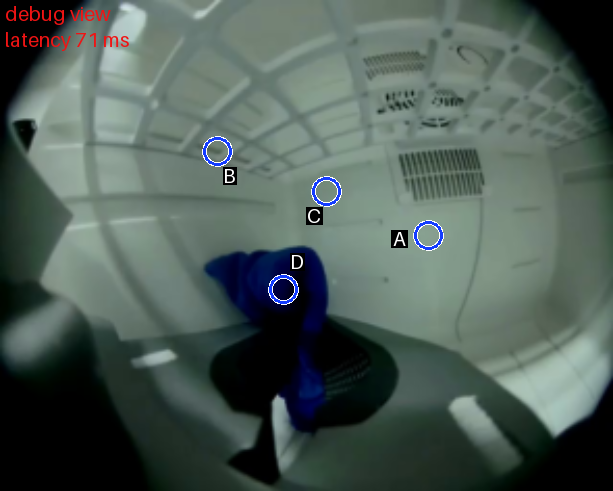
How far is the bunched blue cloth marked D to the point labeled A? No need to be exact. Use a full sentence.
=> The distance of the bunched blue cloth marked D from the point labeled A is about 138 mm.
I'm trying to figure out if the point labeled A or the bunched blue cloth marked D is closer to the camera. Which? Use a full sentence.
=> Comparing how far the point labeled A and the bunched blue cloth marked D are from the camera, the nearer is the bunched blue cloth marked D.
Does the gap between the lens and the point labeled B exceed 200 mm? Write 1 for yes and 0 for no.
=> 0
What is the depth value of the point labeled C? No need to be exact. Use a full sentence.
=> Looking through the camera, the point labeled C is about 149 mm away.
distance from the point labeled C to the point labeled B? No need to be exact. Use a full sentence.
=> From the point labeled C to the point labeled B it is 107 mm.
